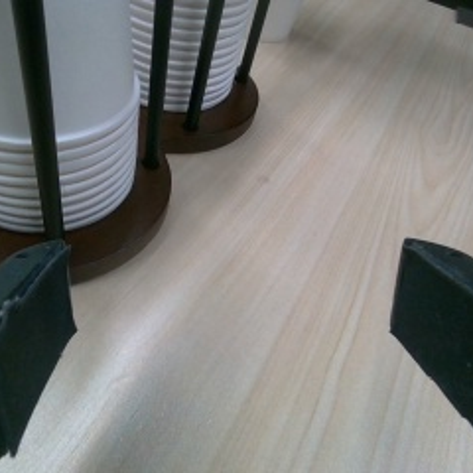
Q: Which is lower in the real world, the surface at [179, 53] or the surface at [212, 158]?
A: the surface at [212, 158]
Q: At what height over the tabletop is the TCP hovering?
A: approximately 5.4 cm
